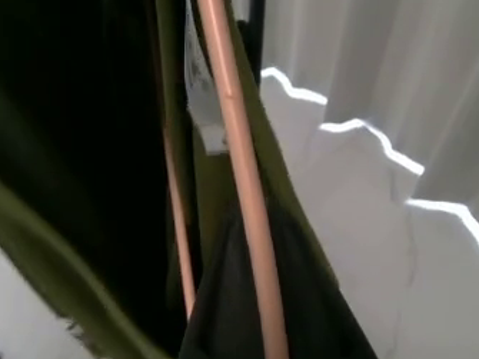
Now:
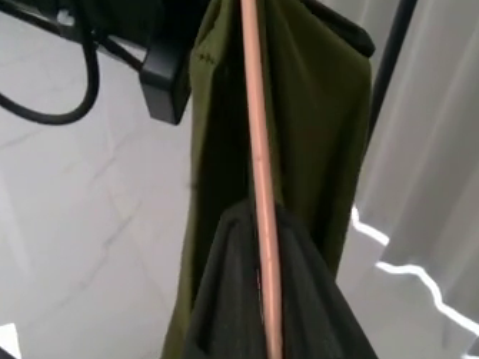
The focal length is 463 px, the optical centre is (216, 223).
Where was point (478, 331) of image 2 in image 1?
[419, 173]
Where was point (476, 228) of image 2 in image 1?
[406, 67]
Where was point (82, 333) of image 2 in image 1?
[20, 292]
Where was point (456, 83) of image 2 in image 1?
out of view
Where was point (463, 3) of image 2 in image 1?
out of view
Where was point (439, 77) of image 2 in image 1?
out of view
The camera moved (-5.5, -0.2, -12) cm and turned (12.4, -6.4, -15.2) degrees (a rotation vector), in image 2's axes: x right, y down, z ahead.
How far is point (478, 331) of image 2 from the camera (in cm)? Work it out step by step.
In image 1: (419, 173)
Lens distortion: small
With the camera's turn undone = (419, 173) rotated by (-12.4, 6.4, 15.2) degrees = (480, 339)
Parallax in y = 339 - 331 = 8 px, too small to triangulate
Estimated depth ≈ 137.4 cm
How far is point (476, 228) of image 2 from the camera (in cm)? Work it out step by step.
In image 1: (406, 67)
Lens distortion: small
With the camera's turn undone = (406, 67) rotated by (-12.4, 6.4, 15.2) degrees = (483, 228)
Parallax in x = 483 - 476 = 7 px, too small to triangulate
Estimated depth ≈ 128.9 cm
